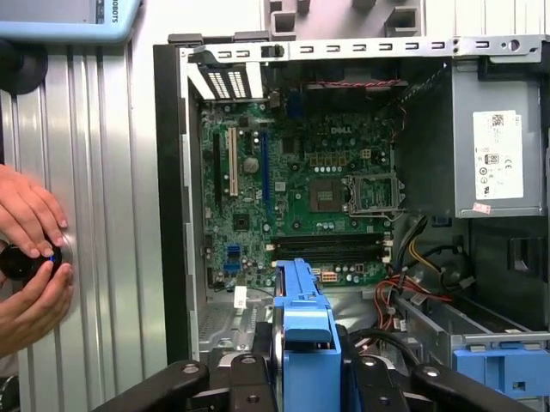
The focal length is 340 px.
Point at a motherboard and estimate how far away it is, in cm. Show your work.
Pixel: (304, 188)
Edges: (203, 195), (398, 193)
Size in the image = sqrt((398 - 203)**2 + (195 - 193)**2) = 195 px
Actual size ~ 24.4 cm
Distance = focal length * actual size / size in the image = 340 * 24.4 / 195 = 42.5 cm
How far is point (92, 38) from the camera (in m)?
0.421
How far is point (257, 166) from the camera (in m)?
0.431
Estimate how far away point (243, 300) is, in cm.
38.5
